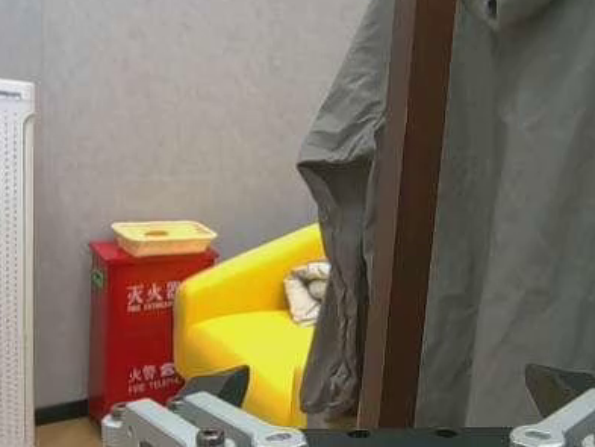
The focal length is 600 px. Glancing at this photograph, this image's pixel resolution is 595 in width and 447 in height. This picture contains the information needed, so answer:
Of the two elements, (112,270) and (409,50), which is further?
(112,270)

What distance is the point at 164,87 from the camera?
1.99m

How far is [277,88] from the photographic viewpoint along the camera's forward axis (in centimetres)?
219.5

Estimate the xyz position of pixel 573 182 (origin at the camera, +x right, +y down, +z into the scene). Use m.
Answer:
(0.168, -0.025, 0.350)

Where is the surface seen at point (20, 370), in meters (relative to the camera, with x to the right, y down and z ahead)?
(-0.675, 0.361, 1.520)

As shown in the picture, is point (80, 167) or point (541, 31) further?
point (80, 167)

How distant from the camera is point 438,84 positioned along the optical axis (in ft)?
1.38

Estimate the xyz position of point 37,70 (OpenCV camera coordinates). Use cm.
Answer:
(-74.1, -43.7, 179.8)

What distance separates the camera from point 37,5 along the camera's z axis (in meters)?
1.77

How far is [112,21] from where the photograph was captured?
187.5cm

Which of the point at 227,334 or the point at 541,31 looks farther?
the point at 227,334

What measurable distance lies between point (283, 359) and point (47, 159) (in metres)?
0.94

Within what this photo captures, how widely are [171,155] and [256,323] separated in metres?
0.64

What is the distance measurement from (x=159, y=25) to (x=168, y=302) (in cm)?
87.2

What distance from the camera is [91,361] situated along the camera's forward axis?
195.8 centimetres

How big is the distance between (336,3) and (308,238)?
0.92m

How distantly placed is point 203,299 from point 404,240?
1487 mm

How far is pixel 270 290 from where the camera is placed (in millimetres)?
1941

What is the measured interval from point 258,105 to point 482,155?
1798 millimetres

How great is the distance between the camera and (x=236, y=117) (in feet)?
6.99

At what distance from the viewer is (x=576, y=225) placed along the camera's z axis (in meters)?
0.35
